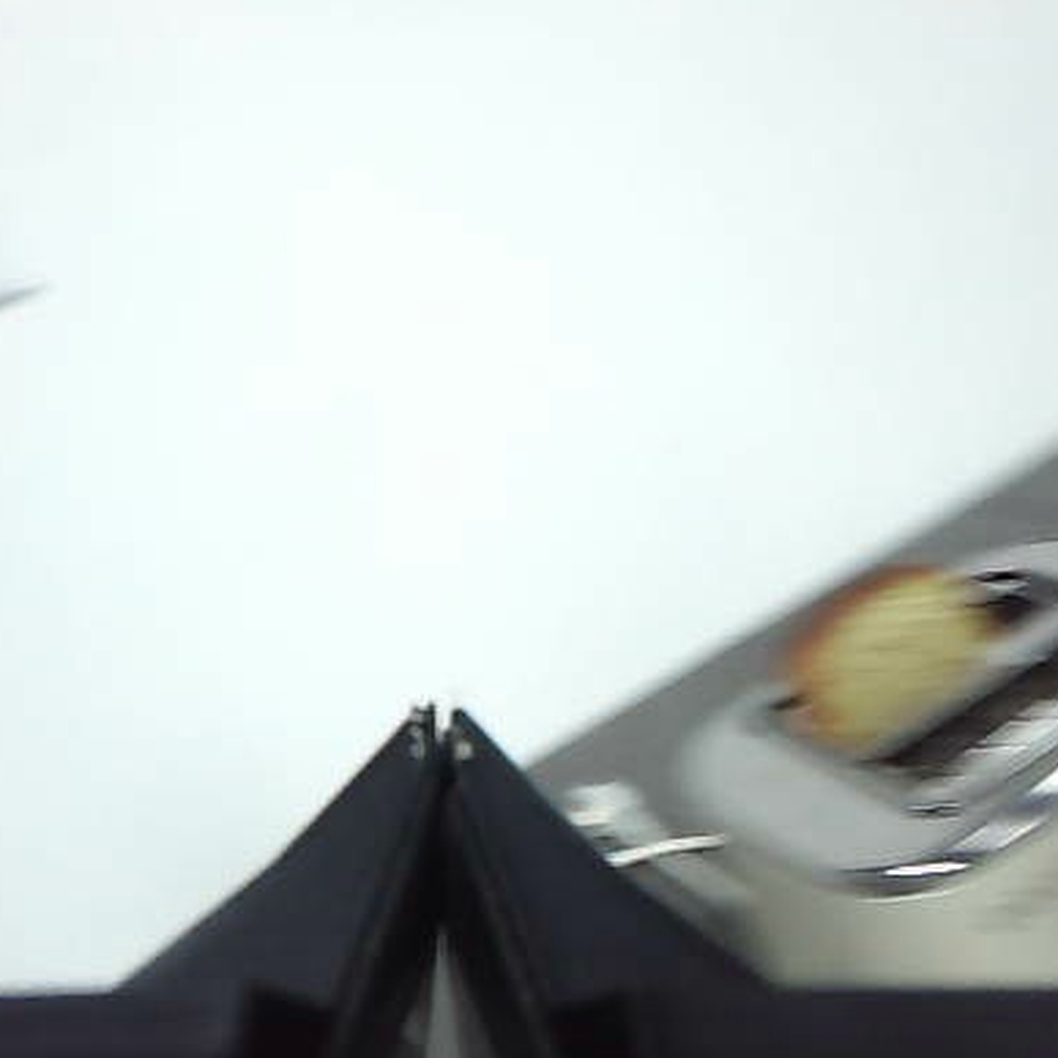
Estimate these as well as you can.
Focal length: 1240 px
[request] Based on the image, is the bread less than 3.4 in across?
a: Yes
b: No
[reply] a
[request] Tell me: right or left, which way does the bread have to move to be centred across the width of the photo?
a: right
b: left
[reply] b
